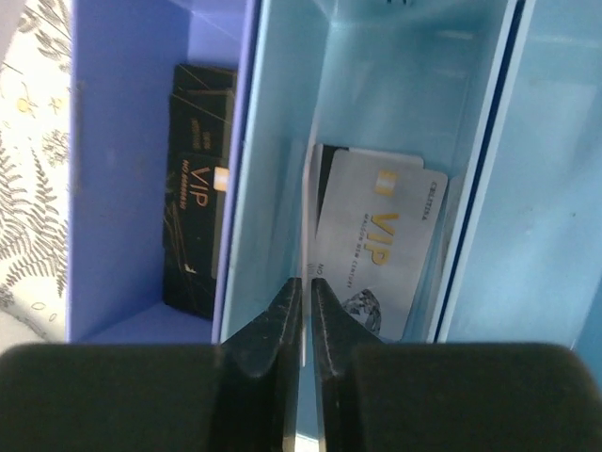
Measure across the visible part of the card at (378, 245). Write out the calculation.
Actual size ~ 5.4 cm
Edge pixels: (317, 228), (424, 258)
Size in pixels = sqrt((424 - 317)**2 + (258 - 228)**2) = 111 px
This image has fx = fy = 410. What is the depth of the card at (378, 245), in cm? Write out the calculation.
Distance = focal length * actual size / size in pixels = 410 * 5.4 / 111 = 19.9 cm
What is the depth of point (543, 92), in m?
0.167
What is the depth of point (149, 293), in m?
0.216
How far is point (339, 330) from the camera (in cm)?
9.2
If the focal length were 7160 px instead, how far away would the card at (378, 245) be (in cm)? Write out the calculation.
Distance = focal length * actual size / size in pixels = 7160 * 5.4 / 111 = 348.3 cm
